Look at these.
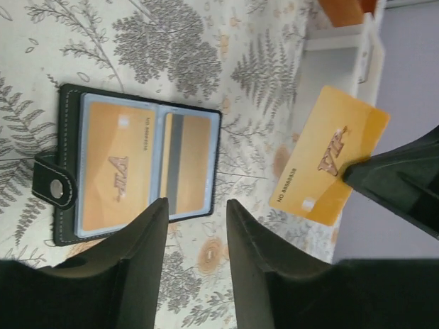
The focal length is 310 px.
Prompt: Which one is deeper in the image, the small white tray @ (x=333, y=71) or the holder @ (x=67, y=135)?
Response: I'd go with the small white tray.

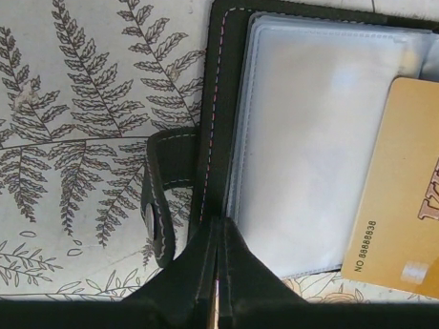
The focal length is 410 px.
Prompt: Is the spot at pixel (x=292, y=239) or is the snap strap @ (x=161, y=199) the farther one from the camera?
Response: It would be the spot at pixel (x=292, y=239).

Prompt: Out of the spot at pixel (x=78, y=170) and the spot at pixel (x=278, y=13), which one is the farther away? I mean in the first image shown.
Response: The more distant is the spot at pixel (x=278, y=13).

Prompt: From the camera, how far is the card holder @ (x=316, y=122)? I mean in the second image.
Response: Somewhere near 0.136 m.

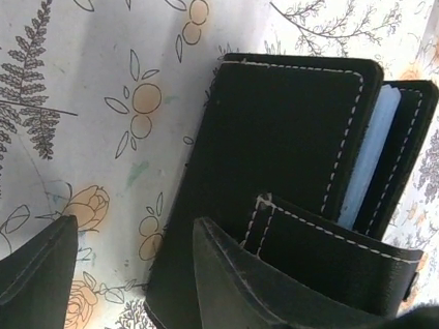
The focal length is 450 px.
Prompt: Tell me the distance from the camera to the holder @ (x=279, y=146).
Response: It's 0.141 m away.

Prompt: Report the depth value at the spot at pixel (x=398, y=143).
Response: Close to 0.136 m.

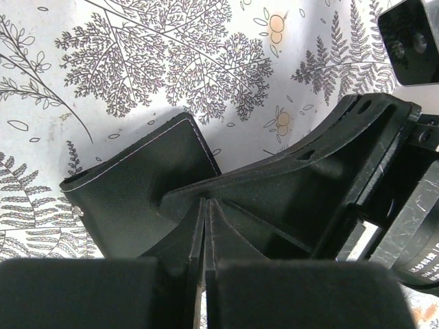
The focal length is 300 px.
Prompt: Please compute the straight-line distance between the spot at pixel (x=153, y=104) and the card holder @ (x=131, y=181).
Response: 0.044 m

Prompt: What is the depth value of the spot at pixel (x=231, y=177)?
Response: 0.148 m, roughly.

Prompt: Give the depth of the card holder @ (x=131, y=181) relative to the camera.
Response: 0.158 m from the camera.

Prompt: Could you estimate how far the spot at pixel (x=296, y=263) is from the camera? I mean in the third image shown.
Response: The camera is 0.125 m from the spot at pixel (x=296, y=263).

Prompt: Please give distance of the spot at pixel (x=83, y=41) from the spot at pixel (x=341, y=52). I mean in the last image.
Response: My estimate is 0.169 m.

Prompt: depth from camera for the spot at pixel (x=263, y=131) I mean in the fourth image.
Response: 0.198 m or so.

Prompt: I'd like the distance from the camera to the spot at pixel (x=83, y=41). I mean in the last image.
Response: Looks like 0.138 m.

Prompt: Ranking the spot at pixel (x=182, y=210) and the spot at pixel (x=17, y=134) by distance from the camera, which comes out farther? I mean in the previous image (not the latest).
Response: I'd go with the spot at pixel (x=182, y=210).

